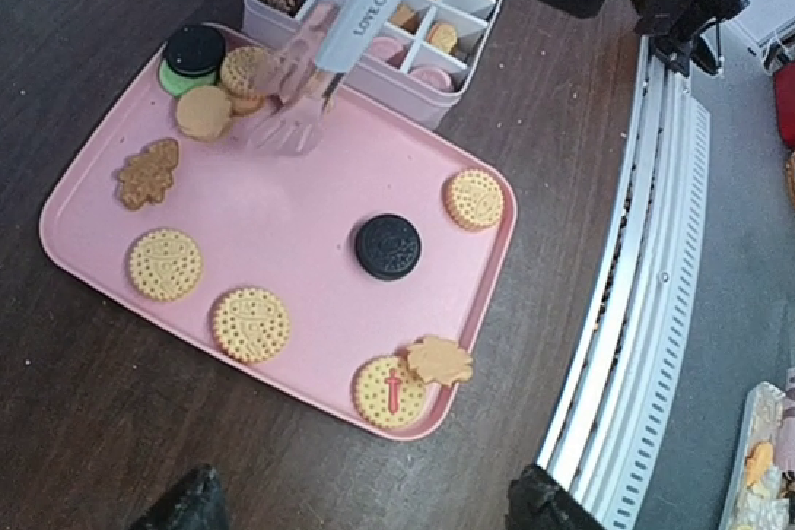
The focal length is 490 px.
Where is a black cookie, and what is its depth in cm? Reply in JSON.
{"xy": [387, 246], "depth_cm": 33.7}
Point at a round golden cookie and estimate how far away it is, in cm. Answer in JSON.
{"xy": [167, 266], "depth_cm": 29.6}
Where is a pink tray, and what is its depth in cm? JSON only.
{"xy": [270, 222], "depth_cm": 33.1}
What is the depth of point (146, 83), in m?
0.334
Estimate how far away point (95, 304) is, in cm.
28.8
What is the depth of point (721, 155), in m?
0.502
